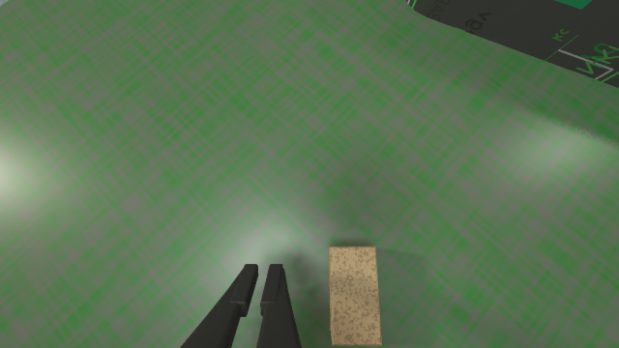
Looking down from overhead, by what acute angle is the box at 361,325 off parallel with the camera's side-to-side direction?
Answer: About 90°
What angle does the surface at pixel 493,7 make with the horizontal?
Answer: About 90°
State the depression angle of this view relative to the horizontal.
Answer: About 76°
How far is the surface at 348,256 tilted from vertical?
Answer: About 90°
